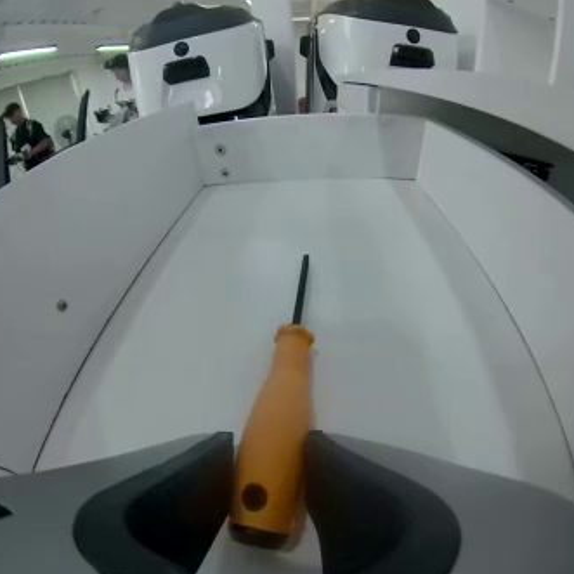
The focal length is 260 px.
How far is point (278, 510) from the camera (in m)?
0.085
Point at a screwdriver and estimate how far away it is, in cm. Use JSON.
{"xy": [271, 451], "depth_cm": 9.8}
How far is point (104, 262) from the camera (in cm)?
18.2
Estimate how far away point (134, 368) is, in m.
0.154
